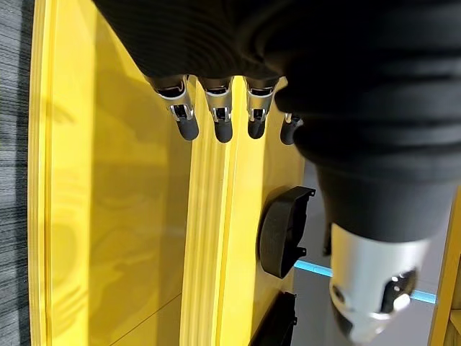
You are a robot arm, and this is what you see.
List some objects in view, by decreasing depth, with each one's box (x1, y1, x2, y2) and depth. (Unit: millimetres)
1. black plastic part: [250, 293, 297, 346], 424 mm
2. black plastic part: [214, 119, 233, 143], 167 mm
3. black plastic part: [248, 119, 265, 139], 166 mm
4. black plastic part: [176, 117, 199, 141], 155 mm
5. black plastic part: [280, 117, 300, 145], 153 mm

